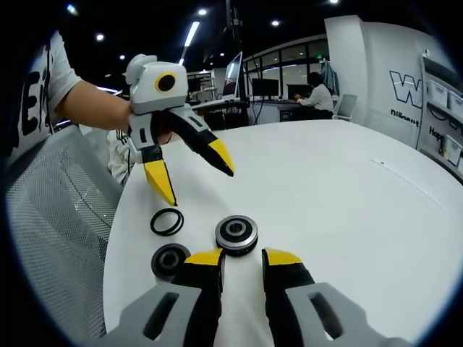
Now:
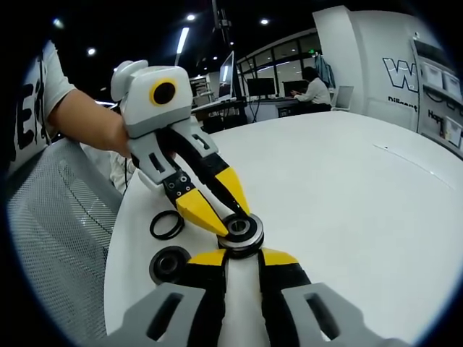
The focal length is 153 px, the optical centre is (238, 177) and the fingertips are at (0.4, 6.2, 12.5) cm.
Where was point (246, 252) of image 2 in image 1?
[241, 252]
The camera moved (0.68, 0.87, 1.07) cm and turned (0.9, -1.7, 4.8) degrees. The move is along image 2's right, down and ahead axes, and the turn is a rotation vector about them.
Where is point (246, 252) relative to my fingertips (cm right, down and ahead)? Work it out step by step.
In image 1: (241, 252)
Lens distortion: small
With the camera's turn undone = (241, 252) rotated by (-0.9, 1.7, -4.8) degrees = (252, 254)
Shift in x = 252 - 246 = 6 px, too small to triangulate
Depth by eye ≈ 11.6 cm
Right of the camera ≈ 0.6 cm
Down from the camera ≈ 6.2 cm
Offset = (right, down, depth) - fingertips = (0.6, 6.2, 11.6) - (0.4, 6.2, 12.5) = (0.2, 0.0, -0.9) cm
Between the fingers? yes
